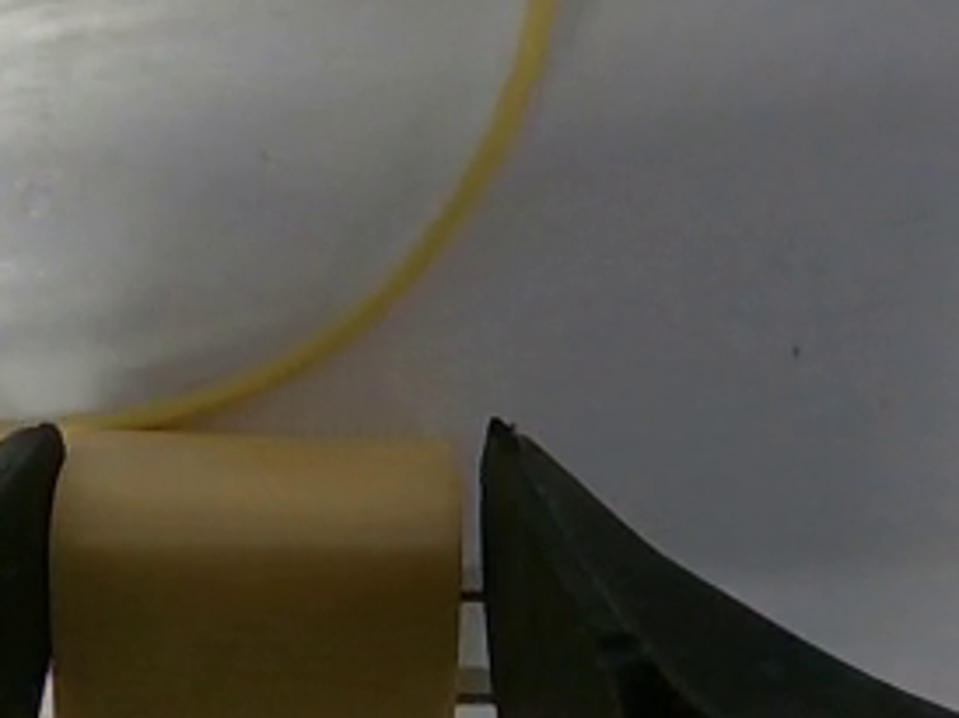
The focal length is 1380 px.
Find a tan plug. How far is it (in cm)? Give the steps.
Location: (250, 691)
Edges: (53, 630), (455, 637)
Span in pixels = sqrt((455 - 53)^2 + (637 - 630)^2) = 402 px
True span: about 3.7 cm
Depth = focal length * true span / span in pixels = 1380 * 3.7 / 402 = 12.7 cm
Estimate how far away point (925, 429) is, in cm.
15.7
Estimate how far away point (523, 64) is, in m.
0.147
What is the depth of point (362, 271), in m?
0.153
